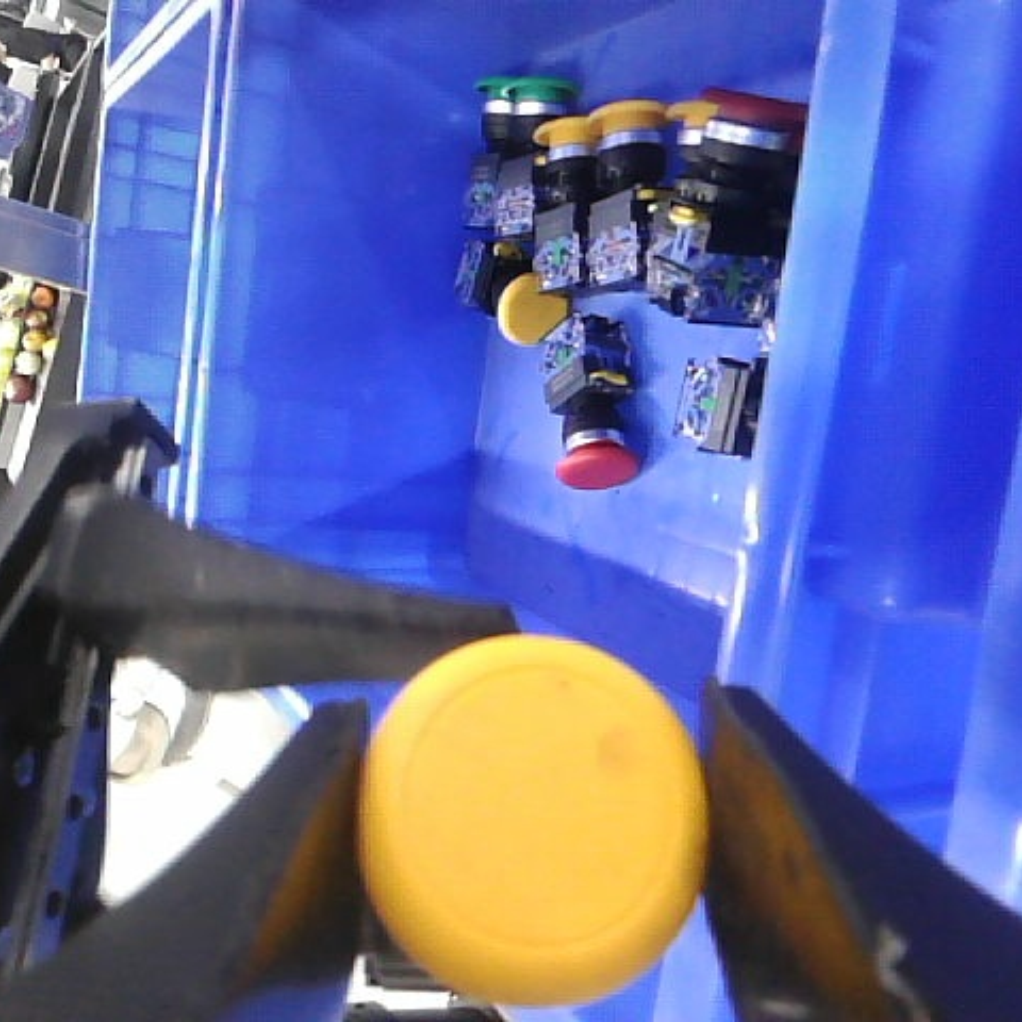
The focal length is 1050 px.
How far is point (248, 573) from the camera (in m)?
0.192
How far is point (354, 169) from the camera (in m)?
0.565
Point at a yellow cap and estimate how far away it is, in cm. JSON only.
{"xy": [533, 793], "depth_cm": 9.9}
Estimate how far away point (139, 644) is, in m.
0.196
